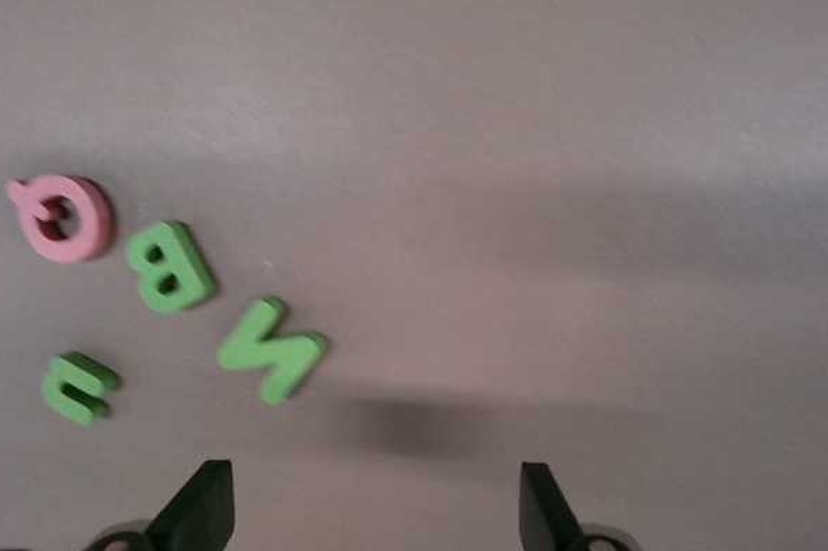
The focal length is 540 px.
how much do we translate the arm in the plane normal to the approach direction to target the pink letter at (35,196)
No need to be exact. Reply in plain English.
Translate 129 millimeters to the left and 94 millimeters up.
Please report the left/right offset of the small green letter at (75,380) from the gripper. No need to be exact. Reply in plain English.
123 millimeters to the left.
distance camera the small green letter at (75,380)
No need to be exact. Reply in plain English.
Maybe 214 millimeters.
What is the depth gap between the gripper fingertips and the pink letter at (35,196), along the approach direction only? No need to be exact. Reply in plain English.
Close to 43 millimeters.
